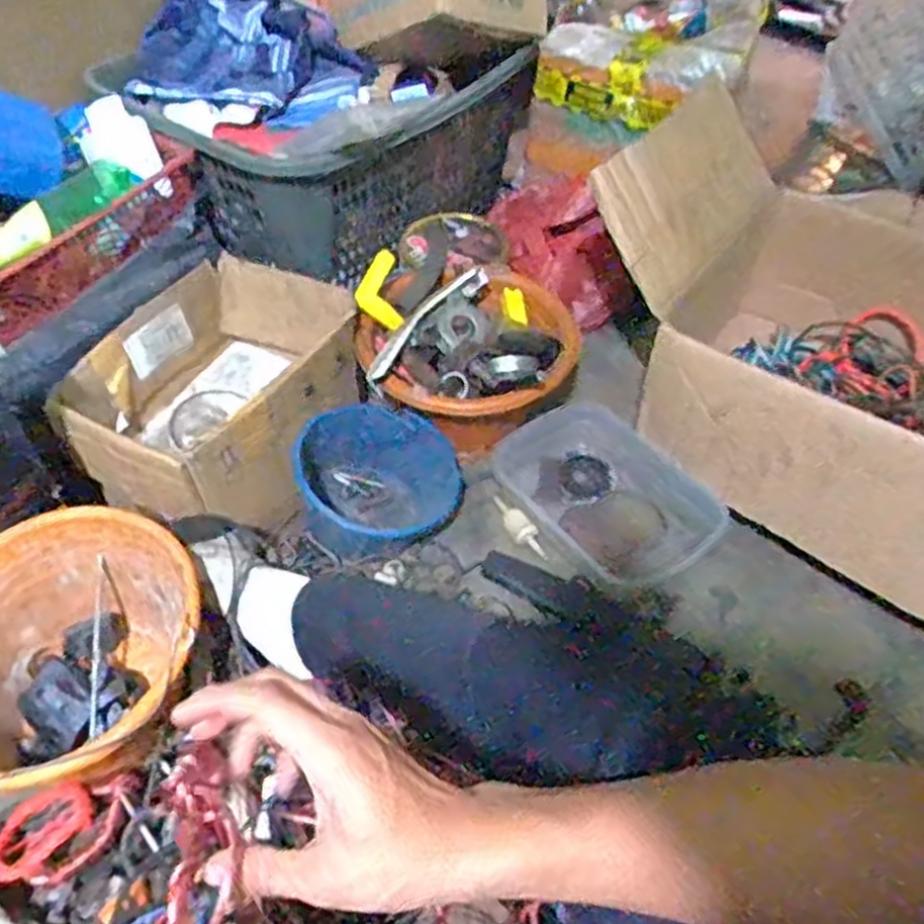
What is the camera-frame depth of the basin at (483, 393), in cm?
97.6
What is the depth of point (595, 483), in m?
0.898
